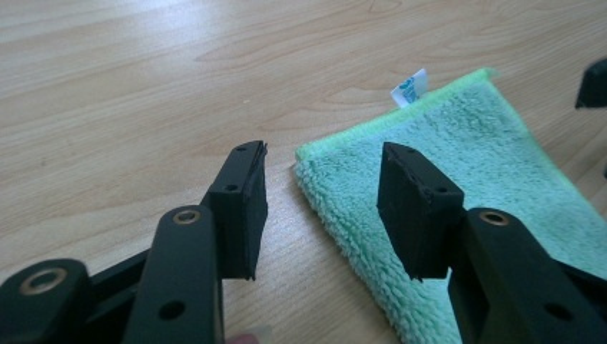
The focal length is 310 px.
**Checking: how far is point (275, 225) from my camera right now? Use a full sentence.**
Point (275, 225) has a depth from the camera of 13.2 centimetres.

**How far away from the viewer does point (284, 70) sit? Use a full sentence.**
Relative to the camera, point (284, 70) sits at a depth of 17.3 centimetres.

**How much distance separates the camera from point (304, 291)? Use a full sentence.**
As far as I can tell, point (304, 291) is 12.2 centimetres from the camera.

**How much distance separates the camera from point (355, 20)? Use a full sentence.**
Point (355, 20) lies at roughly 20.6 centimetres from the camera.

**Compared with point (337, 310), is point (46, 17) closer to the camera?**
No

